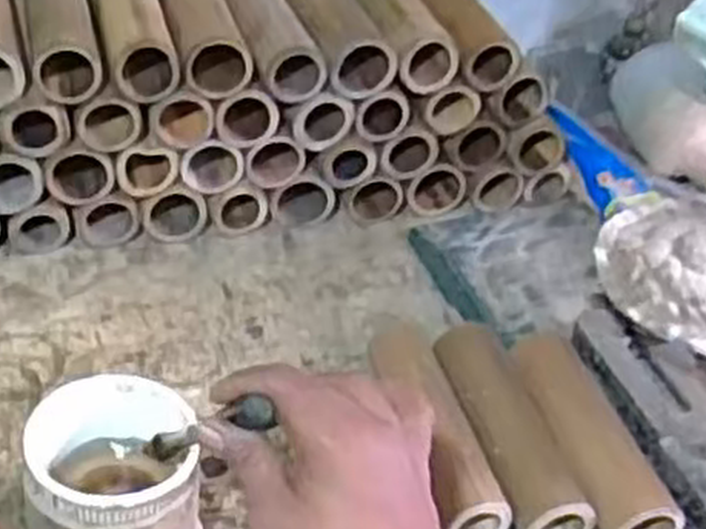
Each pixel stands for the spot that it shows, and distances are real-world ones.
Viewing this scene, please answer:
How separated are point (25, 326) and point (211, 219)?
7.50 inches

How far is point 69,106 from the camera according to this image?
0.803m

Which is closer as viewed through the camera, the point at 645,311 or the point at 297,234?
the point at 645,311

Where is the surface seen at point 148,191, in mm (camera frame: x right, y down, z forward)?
(-172, -61, 876)

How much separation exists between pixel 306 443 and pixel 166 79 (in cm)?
46.0

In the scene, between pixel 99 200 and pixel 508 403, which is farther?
pixel 99 200

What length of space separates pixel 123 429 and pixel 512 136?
1.642 ft

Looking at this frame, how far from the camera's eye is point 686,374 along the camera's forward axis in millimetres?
784

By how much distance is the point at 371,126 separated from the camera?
902 mm

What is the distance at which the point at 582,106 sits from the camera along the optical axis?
1127mm

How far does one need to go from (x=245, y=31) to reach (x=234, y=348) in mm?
265

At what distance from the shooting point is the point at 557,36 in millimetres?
1124

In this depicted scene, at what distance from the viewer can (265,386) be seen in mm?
464

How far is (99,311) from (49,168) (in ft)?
0.395

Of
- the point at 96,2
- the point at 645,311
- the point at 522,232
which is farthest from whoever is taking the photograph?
the point at 522,232

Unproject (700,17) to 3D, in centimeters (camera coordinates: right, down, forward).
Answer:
(15.5, -11.0, 47.0)

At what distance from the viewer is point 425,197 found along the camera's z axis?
0.989 metres

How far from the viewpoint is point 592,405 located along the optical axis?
74.6 cm

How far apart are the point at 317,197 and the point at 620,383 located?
1.072 feet

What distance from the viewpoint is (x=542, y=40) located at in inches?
43.97

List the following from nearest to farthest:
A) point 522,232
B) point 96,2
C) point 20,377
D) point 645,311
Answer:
point 645,311 → point 20,377 → point 96,2 → point 522,232

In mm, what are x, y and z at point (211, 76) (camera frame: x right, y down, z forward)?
(-112, -149, 826)
